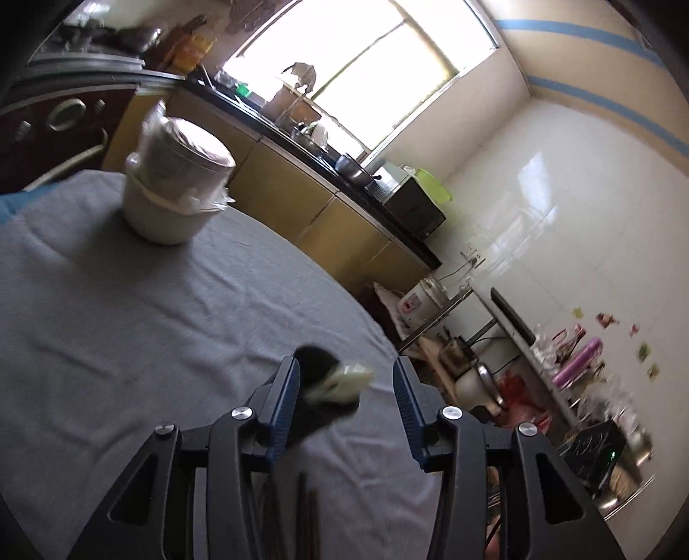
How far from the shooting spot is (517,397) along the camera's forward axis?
918 millimetres

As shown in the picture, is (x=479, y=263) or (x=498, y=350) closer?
(x=498, y=350)

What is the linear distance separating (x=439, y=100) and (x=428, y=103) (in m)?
0.092

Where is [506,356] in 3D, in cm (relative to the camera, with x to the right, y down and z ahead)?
(80.6, 30.0, 111.1)

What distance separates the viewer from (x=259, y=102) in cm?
118.4

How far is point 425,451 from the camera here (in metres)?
0.069

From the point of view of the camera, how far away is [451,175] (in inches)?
71.61

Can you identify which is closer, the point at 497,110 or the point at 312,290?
the point at 312,290

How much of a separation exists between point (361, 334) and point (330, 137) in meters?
1.444

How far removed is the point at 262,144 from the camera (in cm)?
88.4

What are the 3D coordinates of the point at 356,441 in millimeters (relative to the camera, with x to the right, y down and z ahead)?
(18, 208, 337)

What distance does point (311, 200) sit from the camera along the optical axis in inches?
43.99

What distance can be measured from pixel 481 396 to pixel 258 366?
28.80 inches

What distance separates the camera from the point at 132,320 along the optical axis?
215 millimetres

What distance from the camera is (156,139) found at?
8.95 inches

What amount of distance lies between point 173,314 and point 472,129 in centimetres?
223.1

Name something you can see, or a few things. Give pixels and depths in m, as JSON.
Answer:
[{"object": "plastic-wrapped container", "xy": [174, 189], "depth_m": 0.260}]

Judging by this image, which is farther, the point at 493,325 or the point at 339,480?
the point at 493,325
